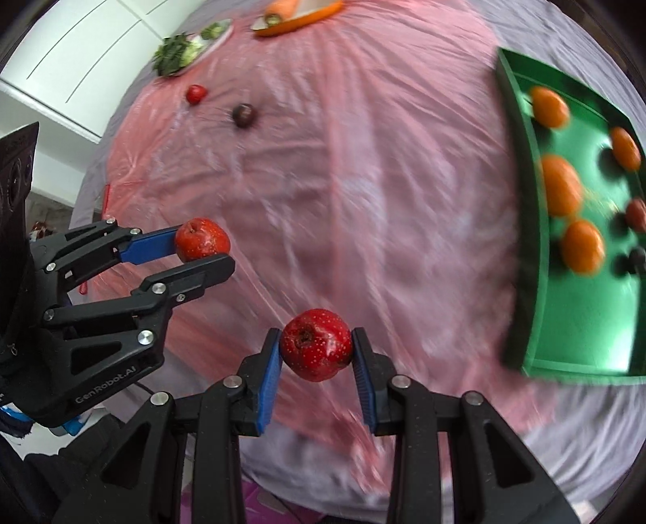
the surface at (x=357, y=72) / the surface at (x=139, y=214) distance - 0.31 metres
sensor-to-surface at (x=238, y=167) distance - 0.21 metres
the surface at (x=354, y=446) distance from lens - 0.13 metres
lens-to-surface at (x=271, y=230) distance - 0.18 metres
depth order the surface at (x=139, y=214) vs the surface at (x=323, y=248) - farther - the surface at (x=139, y=214)
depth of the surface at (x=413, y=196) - 0.15 metres
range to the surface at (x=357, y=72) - 0.18 metres
